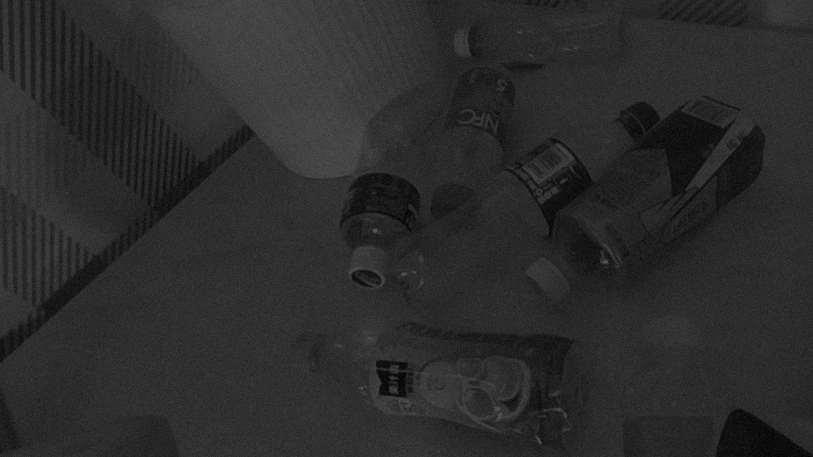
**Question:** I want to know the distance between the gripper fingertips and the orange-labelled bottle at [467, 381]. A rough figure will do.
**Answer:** around 23cm

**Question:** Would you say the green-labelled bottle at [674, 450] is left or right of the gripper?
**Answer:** right

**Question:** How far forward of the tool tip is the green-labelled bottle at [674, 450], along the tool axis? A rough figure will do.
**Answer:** around 12cm

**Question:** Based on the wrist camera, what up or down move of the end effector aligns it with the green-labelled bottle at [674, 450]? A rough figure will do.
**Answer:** down 13cm

